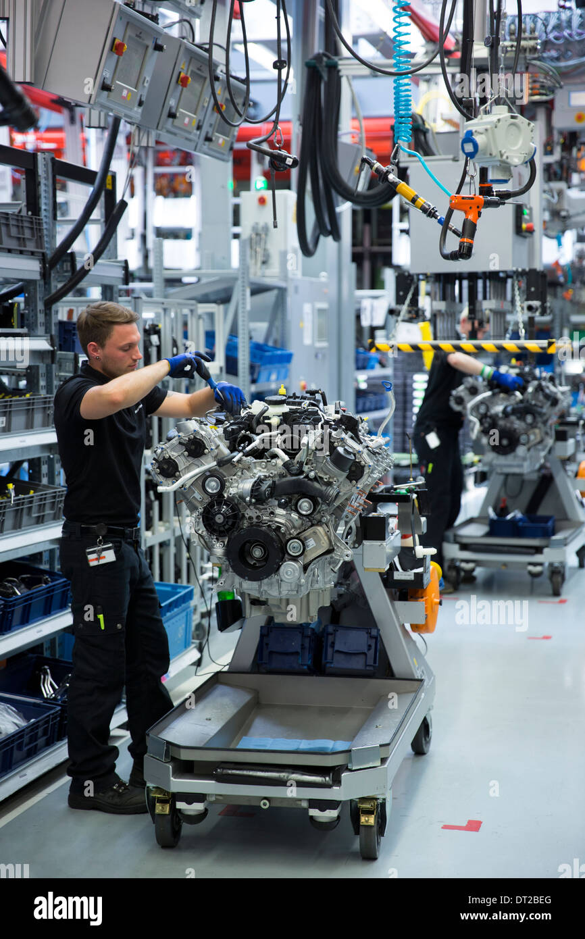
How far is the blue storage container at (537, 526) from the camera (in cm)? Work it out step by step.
Edge pixels: (519, 526), (555, 526)
Actual span ~ 24.5 cm
Span in pixels = 555 - 519 = 36 px
Focal length ~ 950 px
Depth = focal length * actual span / span in pixels = 950 * 24.5 / 36 = 646.5 cm
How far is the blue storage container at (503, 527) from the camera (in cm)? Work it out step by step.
Edge pixels: (488, 527), (517, 528)
Actual span ~ 19.6 cm
Span in pixels = sqrt((517 - 488)**2 + (528 - 527)**2) = 29 px
Depth = focal length * actual span / span in pixels = 950 * 19.6 / 29 = 642.1 cm
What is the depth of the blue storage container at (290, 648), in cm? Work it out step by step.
Edge pixels: (257, 648), (315, 648)
Actual span ~ 22.4 cm
Span in pixels = 315 - 257 = 58 px
Depth = focal length * actual span / span in pixels = 950 * 22.4 / 58 = 366.9 cm
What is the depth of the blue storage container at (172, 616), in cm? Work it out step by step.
Edge pixels: (156, 582), (172, 660)
Actual span ~ 37.4 cm
Span in pixels = sqrt((172 - 156)**2 + (660 - 582)**2) = 80 px
Depth = focal length * actual span / span in pixels = 950 * 37.4 / 80 = 444.1 cm
